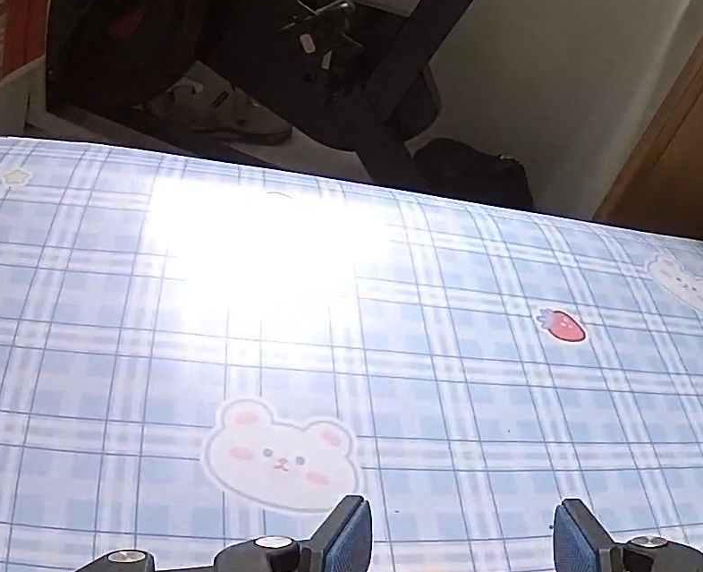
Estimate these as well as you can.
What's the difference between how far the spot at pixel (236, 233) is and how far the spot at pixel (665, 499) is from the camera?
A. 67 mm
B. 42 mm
A
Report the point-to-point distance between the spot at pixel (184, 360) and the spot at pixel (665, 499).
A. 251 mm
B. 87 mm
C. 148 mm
A
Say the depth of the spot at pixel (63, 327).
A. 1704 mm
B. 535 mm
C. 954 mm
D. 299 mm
D
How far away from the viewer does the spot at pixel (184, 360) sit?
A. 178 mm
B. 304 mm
B
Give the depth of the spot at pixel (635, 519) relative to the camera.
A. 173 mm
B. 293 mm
B
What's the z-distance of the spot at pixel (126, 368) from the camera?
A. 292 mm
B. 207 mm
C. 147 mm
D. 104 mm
A
